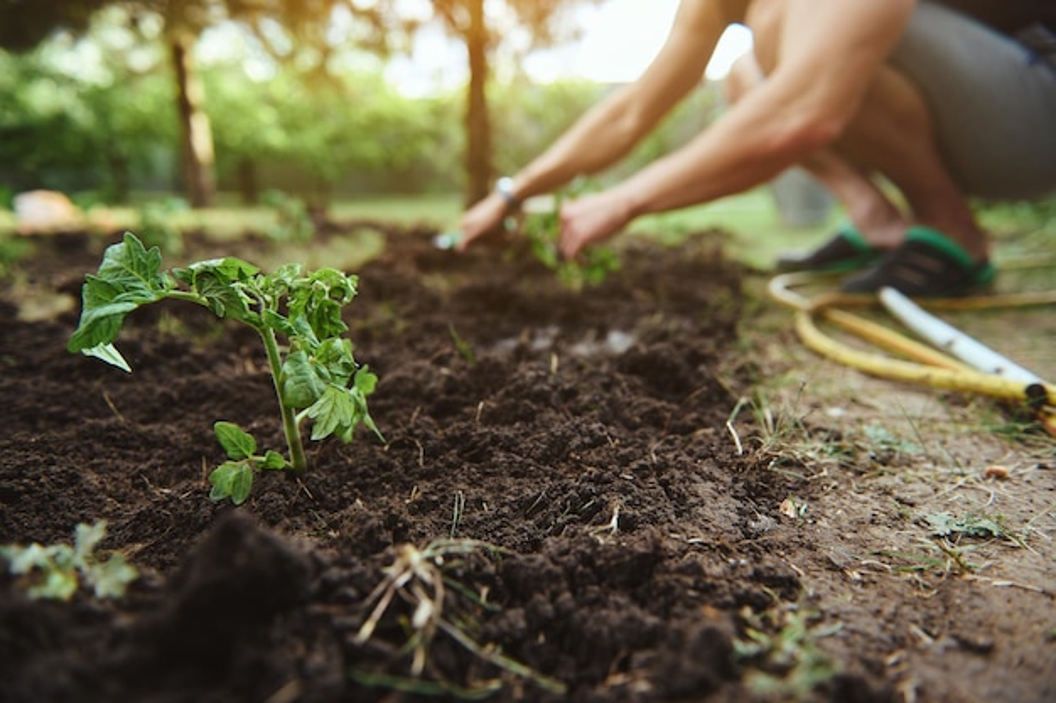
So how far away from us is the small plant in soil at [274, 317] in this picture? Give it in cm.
The camera is 56.5cm from the small plant in soil at [274, 317].

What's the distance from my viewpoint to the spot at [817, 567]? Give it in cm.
Roughly 56.4cm.

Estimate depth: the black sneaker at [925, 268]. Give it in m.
Approximately 1.177m.

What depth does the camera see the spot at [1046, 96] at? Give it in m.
About 1.116m from the camera.

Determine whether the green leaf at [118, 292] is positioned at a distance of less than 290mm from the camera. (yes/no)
no

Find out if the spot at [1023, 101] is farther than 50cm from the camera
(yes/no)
yes

